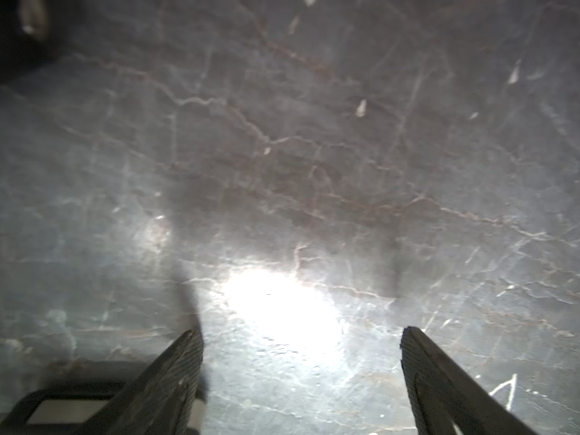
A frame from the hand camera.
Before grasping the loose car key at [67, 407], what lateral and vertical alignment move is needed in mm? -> 87 mm left and 14 mm down
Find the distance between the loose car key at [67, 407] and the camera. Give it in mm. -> ~90 mm
